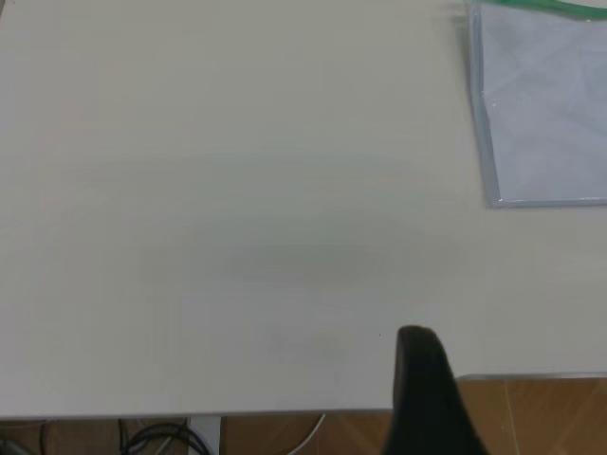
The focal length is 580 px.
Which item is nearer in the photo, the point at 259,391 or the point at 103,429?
the point at 259,391

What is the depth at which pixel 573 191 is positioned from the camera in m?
0.506

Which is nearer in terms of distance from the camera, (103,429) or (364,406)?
(364,406)

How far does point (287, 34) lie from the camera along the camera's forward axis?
570 mm

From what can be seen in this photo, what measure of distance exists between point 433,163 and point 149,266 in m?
0.259

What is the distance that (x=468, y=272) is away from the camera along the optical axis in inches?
18.60

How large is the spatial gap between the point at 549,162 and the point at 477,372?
204 mm

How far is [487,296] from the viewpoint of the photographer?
0.464 meters

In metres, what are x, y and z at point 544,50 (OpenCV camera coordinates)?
(0.227, -0.178, 0.567)

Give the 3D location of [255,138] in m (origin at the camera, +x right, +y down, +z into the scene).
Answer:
(-0.049, -0.086, 0.521)

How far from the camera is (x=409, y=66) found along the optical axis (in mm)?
558

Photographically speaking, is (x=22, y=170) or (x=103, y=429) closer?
(x=22, y=170)

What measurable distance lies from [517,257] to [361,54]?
24.2cm

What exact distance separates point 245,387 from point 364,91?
0.290 m

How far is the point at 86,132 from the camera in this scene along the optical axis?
20.42 inches

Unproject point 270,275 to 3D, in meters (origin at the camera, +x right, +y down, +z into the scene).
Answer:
(-0.032, 0.033, 0.467)

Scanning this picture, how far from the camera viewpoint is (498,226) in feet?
1.609

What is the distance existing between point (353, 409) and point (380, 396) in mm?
23

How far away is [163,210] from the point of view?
48.8 centimetres

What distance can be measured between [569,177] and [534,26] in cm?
17.0

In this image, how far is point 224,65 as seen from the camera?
1.815 feet
